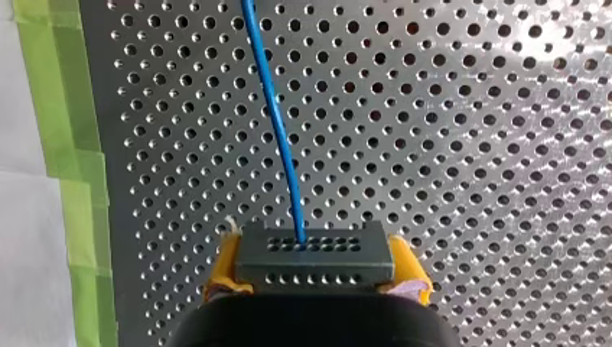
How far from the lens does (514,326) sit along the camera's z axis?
0.369 metres

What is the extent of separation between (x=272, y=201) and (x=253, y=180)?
0.023m

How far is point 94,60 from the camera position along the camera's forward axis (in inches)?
12.71

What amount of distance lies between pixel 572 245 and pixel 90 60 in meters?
0.392

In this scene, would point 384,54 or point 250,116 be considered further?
point 250,116

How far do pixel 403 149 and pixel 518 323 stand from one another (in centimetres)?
18.5

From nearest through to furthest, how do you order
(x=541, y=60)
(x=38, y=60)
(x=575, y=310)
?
(x=541, y=60)
(x=38, y=60)
(x=575, y=310)

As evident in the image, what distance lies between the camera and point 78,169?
1.166 feet

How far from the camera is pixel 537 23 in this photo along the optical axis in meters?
0.288

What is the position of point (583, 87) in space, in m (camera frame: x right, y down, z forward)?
(0.189, -0.067, 0.298)

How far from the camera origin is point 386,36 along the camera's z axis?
0.299m

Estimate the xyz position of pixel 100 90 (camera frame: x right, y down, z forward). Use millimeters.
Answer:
(-157, -72, 330)

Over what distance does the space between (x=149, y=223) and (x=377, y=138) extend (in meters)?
0.203

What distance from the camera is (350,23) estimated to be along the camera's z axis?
0.983ft

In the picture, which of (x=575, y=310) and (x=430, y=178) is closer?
(x=430, y=178)

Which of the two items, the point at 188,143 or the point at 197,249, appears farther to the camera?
the point at 197,249

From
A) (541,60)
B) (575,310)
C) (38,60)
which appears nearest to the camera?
(541,60)

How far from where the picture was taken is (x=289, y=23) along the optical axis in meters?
0.302

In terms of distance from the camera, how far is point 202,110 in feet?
1.076

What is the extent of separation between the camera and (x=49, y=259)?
39.0 cm

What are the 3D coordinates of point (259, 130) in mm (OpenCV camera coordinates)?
(-37, -42, 330)

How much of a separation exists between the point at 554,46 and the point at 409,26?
0.097 meters

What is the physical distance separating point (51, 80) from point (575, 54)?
0.376 meters
